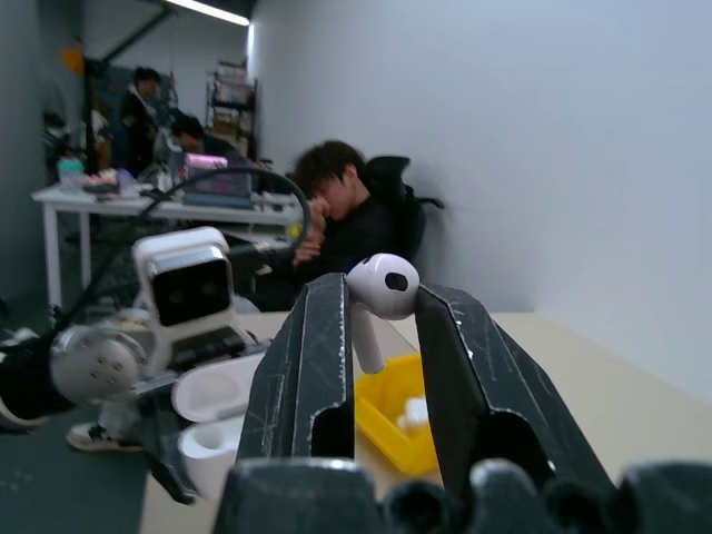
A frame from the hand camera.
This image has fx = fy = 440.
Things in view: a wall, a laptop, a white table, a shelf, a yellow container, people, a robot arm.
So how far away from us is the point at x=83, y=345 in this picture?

0.311 m

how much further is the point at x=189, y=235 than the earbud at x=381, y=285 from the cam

0.142 m

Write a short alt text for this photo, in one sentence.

A robot gripper holds a white earbud above a desk while people sit and stand in the workshop behind.

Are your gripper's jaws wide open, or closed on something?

Closed on something

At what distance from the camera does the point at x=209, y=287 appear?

0.231 m

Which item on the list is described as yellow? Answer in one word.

Container

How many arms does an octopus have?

Eight arms

